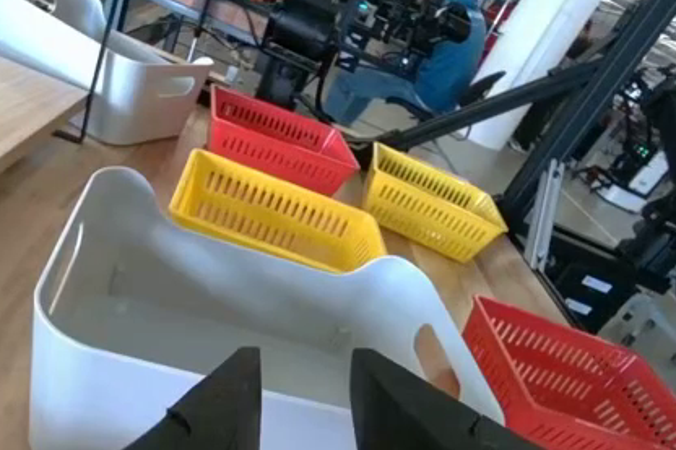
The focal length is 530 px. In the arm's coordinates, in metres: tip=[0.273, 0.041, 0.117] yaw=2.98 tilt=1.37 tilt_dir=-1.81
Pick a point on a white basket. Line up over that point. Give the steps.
White basket: at (160, 296)
Spot straight below the gripper: below the image
Offset right in the image ≈ -0.034 m
Offset up in the image ≈ 0.193 m
Image right, in the arm's axes = (cos(yaw), sin(yaw)) = (cos(2.98), sin(2.98)) = (-0.987, 0.161)
Image up, in the arm's axes = (-sin(yaw), cos(yaw)) = (-0.161, -0.987)
Move = offset right * image right + offset up * image up = -0.034 * (-0.987, 0.161) + 0.193 * (-0.161, -0.987) = (0.002, -0.196) m
Target = tip + move = (0.273, 0.041) + (0.002, -0.196) = (0.275, -0.155) m
Distance to move = sqrt(0.002^2 + (-0.196)^2) = 0.196 m
Lined up before moving (within 0.02 m)? 0.196 >= 0.02, so no
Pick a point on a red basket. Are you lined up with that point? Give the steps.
Red basket: at (307, 158)
Spot straight below the gripper: below the image
Offset right in the image ≈ 0.058 m
Offset up in the image ≈ 0.409 m
Image right, in the arm's axes = (cos(yaw), sin(yaw)) = (cos(2.98), sin(2.98)) = (-0.987, 0.161)
Image up, in the arm's axes = (-sin(yaw), cos(yaw)) = (-0.161, -0.987)
Move = offset right * image right + offset up * image up = 0.058 * (-0.987, 0.161) + 0.409 * (-0.161, -0.987) = (-0.123, -0.394) m
Target = tip + move = (0.273, 0.041) + (-0.123, -0.394) = (0.150, -0.353) m
Distance to move = sqrt((-0.123)^2 + (-0.394)^2) = 0.413 m
Lined up (within 0.02 m)? 0.413 >= 0.02, so no
